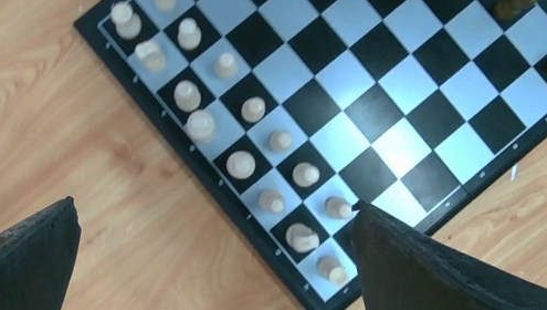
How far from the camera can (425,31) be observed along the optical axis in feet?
1.174

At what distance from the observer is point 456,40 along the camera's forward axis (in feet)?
1.183

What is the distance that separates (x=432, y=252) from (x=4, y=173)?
12.85 inches

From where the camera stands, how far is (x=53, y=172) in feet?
1.111

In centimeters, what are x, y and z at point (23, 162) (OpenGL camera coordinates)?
(-18.6, -0.5, -33.6)

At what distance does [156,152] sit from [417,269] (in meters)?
0.272

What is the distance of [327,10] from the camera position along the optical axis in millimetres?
350

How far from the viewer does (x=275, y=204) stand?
0.327 meters

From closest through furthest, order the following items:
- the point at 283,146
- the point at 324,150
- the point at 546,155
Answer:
the point at 283,146 < the point at 324,150 < the point at 546,155

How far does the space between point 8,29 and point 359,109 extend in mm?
267

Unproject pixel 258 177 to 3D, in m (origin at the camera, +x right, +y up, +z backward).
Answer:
(-0.012, -0.016, -0.340)

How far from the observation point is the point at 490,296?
0.082 meters

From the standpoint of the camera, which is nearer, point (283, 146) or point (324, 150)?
point (283, 146)

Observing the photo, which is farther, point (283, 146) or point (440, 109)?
point (440, 109)

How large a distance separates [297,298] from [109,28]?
0.769ft

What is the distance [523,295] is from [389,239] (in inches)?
1.54

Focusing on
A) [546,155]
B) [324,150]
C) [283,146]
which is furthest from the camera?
[546,155]

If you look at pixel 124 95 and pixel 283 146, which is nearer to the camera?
pixel 283 146

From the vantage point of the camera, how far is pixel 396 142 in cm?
35.3

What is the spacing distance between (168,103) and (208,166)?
5.3 cm

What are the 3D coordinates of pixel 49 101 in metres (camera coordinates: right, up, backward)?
(-0.167, 0.040, -0.340)

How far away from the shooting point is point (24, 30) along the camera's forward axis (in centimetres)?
33.9

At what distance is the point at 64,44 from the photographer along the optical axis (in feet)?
1.123
